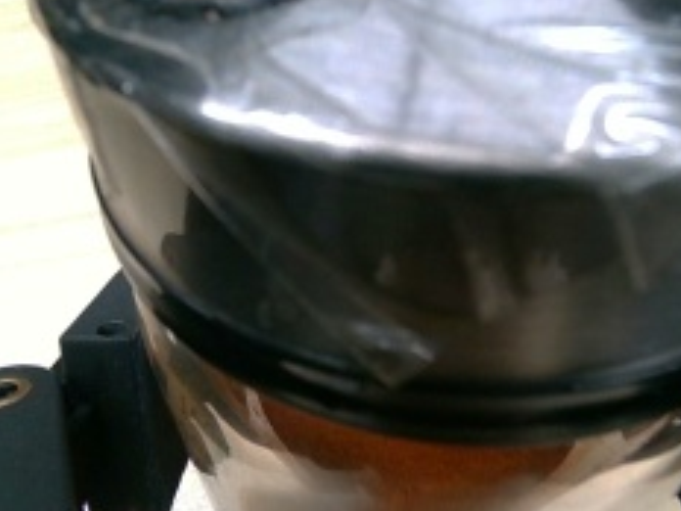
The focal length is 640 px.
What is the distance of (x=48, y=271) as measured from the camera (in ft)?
0.561

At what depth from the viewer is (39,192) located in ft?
0.632

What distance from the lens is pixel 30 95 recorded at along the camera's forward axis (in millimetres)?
226

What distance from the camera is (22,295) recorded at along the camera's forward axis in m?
0.166

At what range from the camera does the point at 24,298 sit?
16.5cm

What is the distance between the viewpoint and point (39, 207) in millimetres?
188
